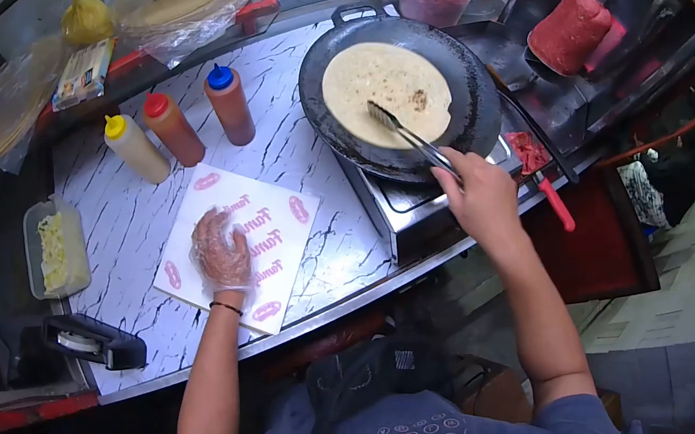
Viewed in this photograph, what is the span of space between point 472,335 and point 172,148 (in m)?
1.62

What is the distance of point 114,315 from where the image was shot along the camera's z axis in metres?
0.50

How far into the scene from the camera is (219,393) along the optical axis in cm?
39.0

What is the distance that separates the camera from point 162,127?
444 millimetres

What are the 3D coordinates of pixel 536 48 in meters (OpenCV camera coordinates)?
(0.395, -0.346, 0.528)

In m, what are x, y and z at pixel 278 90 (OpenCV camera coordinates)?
(-0.147, -0.267, 0.643)

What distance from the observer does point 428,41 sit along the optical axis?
526mm

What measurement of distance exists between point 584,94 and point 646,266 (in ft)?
1.78

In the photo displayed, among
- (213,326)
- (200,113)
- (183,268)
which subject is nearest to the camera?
(213,326)

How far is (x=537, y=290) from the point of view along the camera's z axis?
12.98 inches

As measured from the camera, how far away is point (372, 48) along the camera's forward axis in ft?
1.69

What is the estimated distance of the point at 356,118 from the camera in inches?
18.39

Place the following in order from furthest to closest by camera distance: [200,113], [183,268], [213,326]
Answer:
[200,113]
[183,268]
[213,326]

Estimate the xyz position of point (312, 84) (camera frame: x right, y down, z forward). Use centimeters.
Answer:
(-5.5, -20.2, 46.8)

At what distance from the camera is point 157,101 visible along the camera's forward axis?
1.374 ft

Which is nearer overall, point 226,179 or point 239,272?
point 239,272

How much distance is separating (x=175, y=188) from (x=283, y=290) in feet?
0.96

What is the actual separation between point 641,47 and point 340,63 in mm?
692

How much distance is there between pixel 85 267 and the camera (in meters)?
0.49

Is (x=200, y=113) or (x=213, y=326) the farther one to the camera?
(x=200, y=113)

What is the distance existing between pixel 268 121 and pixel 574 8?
2.152 ft

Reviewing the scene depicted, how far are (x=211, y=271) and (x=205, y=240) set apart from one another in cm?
4.9
